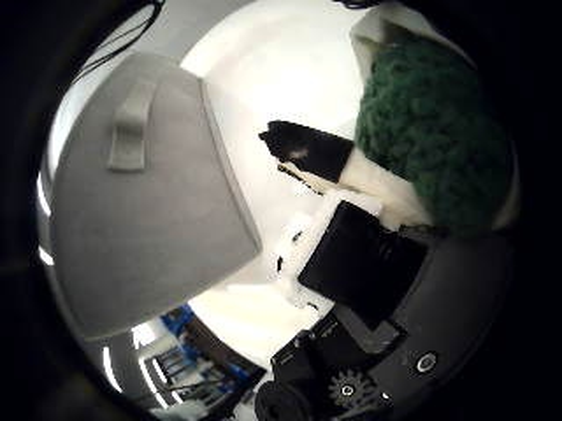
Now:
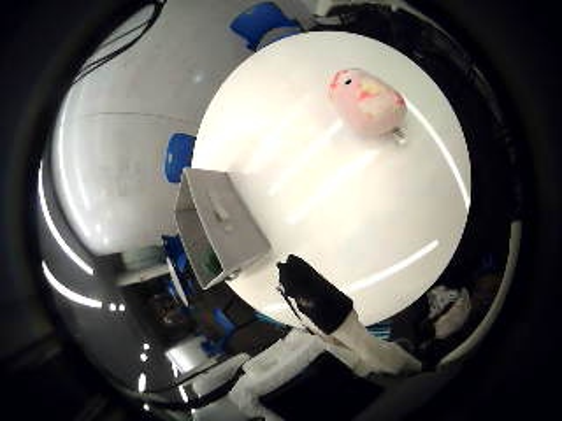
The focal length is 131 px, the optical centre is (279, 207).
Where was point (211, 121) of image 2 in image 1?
[211, 37]
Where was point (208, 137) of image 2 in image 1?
[197, 53]
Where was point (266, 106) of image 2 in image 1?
out of view
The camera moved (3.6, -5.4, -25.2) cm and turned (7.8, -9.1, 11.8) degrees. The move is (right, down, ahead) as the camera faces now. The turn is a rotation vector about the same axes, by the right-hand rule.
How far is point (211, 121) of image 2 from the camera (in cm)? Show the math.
Match in image 1: (211, 37)
Lens distortion: too large to triangulate
Estimated depth ≈ 52.4 cm
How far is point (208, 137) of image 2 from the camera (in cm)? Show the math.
Match in image 1: (197, 53)
Lens distortion: too large to triangulate
Estimated depth ≈ 54.4 cm
